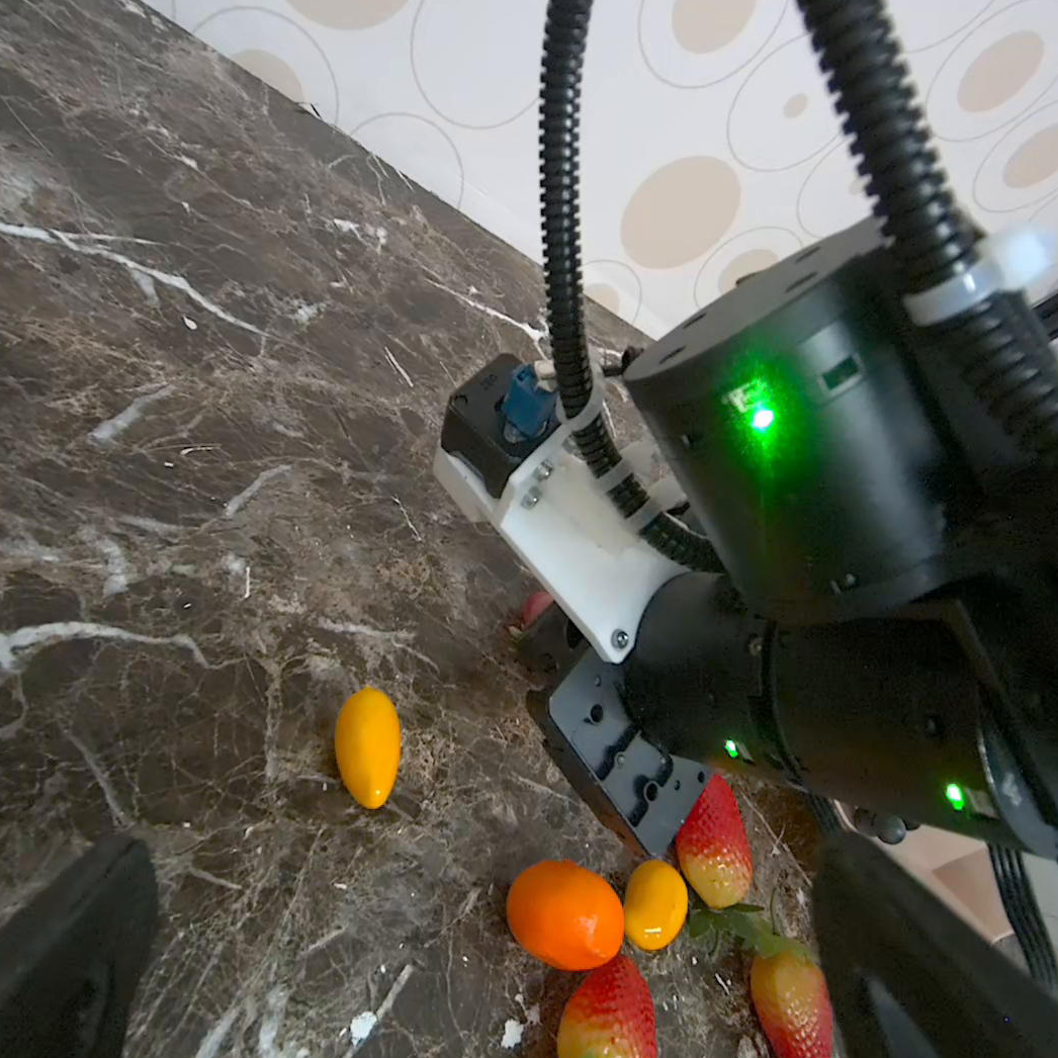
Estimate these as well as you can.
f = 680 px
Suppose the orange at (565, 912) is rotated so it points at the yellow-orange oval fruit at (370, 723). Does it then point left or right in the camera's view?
left
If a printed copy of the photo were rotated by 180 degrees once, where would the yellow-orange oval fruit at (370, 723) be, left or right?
right
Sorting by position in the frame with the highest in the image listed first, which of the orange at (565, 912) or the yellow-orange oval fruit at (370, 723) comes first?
the yellow-orange oval fruit
